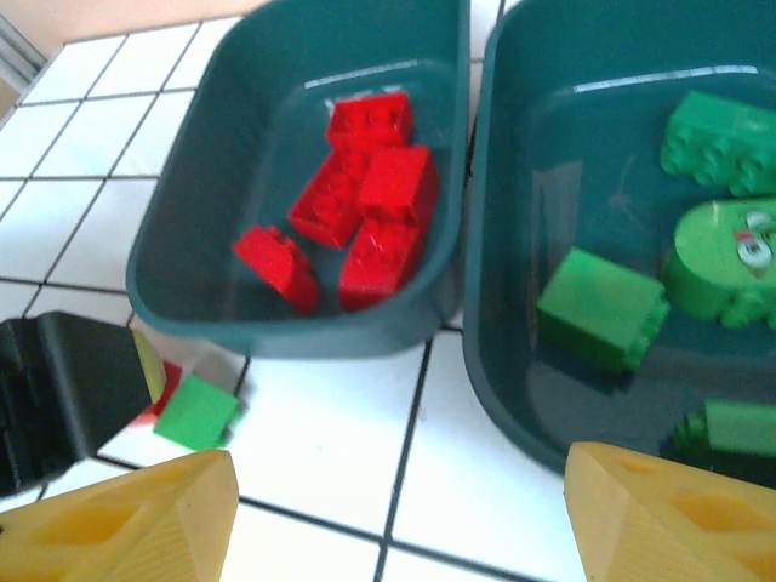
If a cover slid in from the right edge of the image, would the long red lego at column 270, row 254 be hidden before or after the red square lego at column 400, row 190?
Answer:
After.
Reading the picture like a line of English text, which of the red square lego at column 400, row 190 or the long red lego at column 270, row 254 would you reach first?
Answer:
The long red lego.
